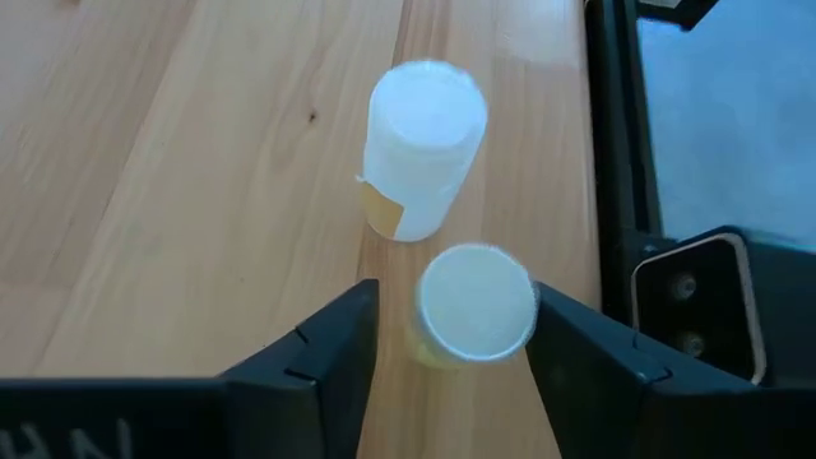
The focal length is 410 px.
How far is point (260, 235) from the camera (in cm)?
15.5
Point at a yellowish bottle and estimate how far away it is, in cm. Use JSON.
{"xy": [474, 306], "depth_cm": 8.8}
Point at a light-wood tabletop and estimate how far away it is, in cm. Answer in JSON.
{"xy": [191, 191], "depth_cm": 15.8}
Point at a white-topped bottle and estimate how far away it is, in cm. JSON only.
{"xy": [423, 145], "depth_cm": 10.7}
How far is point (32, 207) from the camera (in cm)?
14.8
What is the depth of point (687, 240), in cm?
13.0
